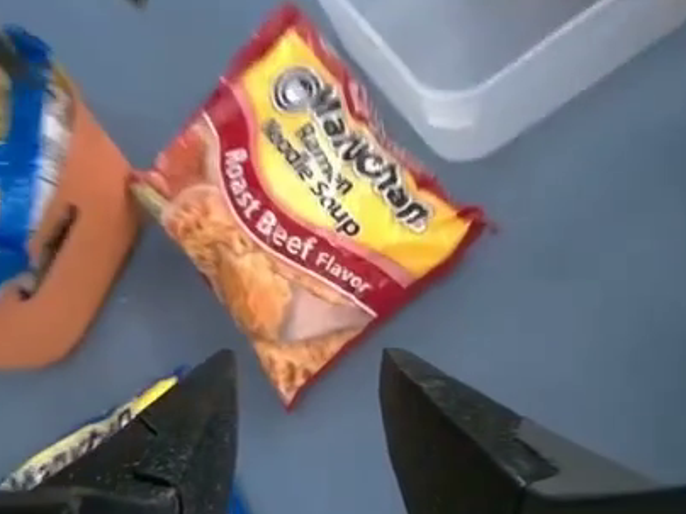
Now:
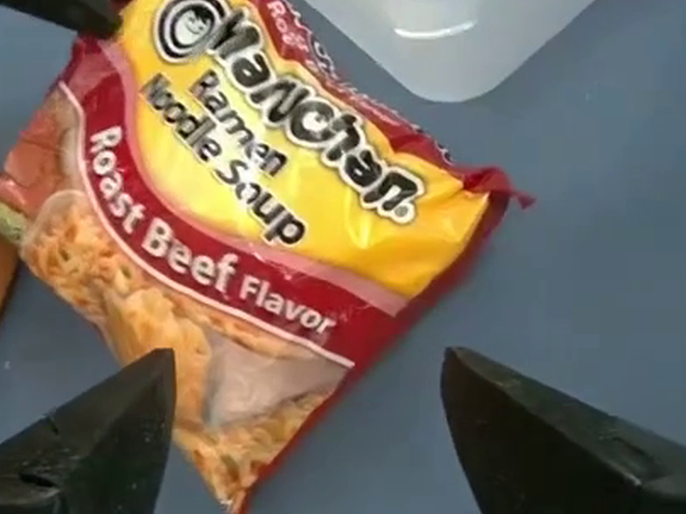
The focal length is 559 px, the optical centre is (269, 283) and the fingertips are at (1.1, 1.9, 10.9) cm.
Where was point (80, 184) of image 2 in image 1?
[217, 183]
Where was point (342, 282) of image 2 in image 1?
[378, 262]
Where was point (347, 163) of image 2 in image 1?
[388, 193]
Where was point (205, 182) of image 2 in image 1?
[302, 193]
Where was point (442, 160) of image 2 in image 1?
[445, 198]
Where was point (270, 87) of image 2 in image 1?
[345, 138]
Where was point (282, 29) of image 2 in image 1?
[355, 101]
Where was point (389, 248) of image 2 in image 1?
[408, 246]
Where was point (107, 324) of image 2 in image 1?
[217, 275]
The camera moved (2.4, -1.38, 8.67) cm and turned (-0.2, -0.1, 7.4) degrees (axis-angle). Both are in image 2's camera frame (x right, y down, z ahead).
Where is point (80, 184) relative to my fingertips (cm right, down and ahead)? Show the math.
Same point in image 1: (217, 183)
Lens distortion: small
With the camera's turn undone = (217, 183) rotated by (0.2, 0.1, -7.4) degrees = (205, 188)
Parallax in x = 205 − 80 = 125 px
Pixels from centre = 205 − 269 = -64 px
Depth = (focal length × move right − pixels from centre × move ahead) ÷ parallax = (559 × 2.4 − (-64) × 8.67) ÷ 125 = (1341.6 − (-554.88)) ÷ 125 = 1896.48 ÷ 125 = 15.2 cm
Right of the camera = (x − centre x) × depth ÷ focal length = (80 − 269) × 15.2 ÷ 559 = -5.1 cm
Down from the camera = (y − centre y) × depth ÷ focal length = (184 − 283) × 15.2 ÷ 559 = -2.7 cm
From the fingertips = (right, down, depth) − fingertips = (-5.1, -2.7, 15.2) − (1.1, 1.9, 10.9) = (-6.2, -4.6, 4.3) cm
Would the fingertips close on that exact spot? no
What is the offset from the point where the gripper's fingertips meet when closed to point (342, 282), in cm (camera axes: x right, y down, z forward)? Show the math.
Same point in image 1: (378, 262)
Lens distortion: small
With the camera's turn undone = (378, 262) rotated by (0.2, 0.1, -7.4) degrees = (375, 246)
Parallax in y = 246 − 282 = -36 px
Pixels from centre = 246 − 283 = -37 px
Depth = (focal length × move down − pixels from centre × move ahead) ÷ parallax = (559 × (-1.38) − (-37) × 8.67) ÷ (-36) = (-771.42 − (-320.79)) ÷ (-36) = -450.63 ÷ (-36) = 12.5 cm
Right of the camera = (x − centre x) × depth ÷ focal length = (342 − 269) × 12.5 ÷ 559 = 1.6 cm
Down from the camera = (y − centre y) × depth ÷ focal length = (282 − 283) × 12.5 ÷ 559 = 0.0 cm
From the fingertips = (right, down, depth) − fingertips = (1.6, 0.0, 12.5) − (1.1, 1.9, 10.9) = (0.5, -1.9, 1.6) cm
Would the fingertips close on that exact spot? no
